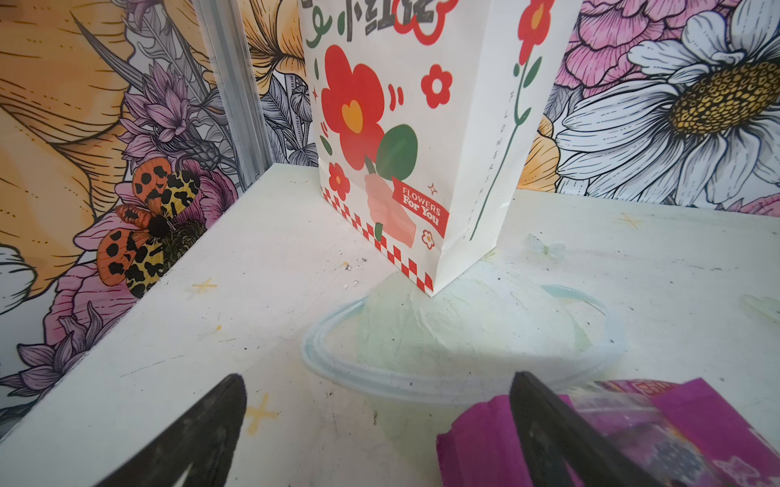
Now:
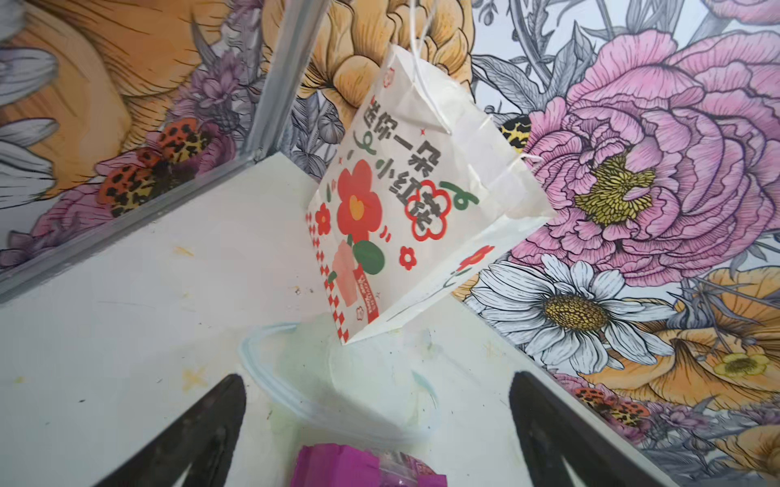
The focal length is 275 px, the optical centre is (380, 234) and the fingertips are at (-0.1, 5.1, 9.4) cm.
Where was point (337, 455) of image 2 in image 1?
[491, 417]
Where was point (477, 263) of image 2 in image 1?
[547, 39]
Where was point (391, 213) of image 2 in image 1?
[386, 59]
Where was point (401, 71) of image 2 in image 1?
out of view
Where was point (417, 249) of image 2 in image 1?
[442, 55]
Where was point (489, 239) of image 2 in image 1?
out of view
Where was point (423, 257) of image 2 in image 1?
[456, 56]
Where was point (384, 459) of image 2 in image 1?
[577, 396]
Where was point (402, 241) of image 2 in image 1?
[418, 73]
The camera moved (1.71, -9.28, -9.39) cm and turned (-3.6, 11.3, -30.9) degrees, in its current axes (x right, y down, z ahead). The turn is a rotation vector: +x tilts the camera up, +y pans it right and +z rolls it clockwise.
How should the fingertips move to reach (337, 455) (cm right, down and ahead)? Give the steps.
Same point in image 1: (491, 417)
Lens distortion: small, but non-square pixels can throw off triangulation
Depth ≈ 22.9 cm
Right of the camera ≈ -3.5 cm
Down from the camera ≈ 17.3 cm
Offset = (right, down, depth) - fingertips = (-3.5, 17.3, 22.9) - (-0.1, 5.1, 9.4) = (-3.4, 12.2, 13.5) cm
Is that point where the fingertips would close? no
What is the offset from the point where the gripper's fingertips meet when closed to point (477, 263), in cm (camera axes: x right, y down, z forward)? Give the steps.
Same point in image 1: (547, 39)
Lens distortion: small
With the camera's turn undone = (547, 39) rotated by (3.6, -11.3, 30.9) degrees = (557, 131)
Shift in y = 131 - 263 = -132 px
Pixels from centre = 131 - 234 = -103 px
Depth = (focal length · move down - pixels from centre · move ahead) / shift = (275 · (-9.28) - (-103) · (-9.39)) / (-132) = (-2552 - 967.17) / (-132) = -3519.17 / (-132) = 26.7 cm
Right of the camera ≈ 9.5 cm
Down from the camera ≈ 2.6 cm
Offset = (right, down, depth) - fingertips = (9.5, 2.6, 26.7) - (-0.1, 5.1, 9.4) = (9.6, -2.5, 17.3) cm
Is that point where the fingertips would close? no
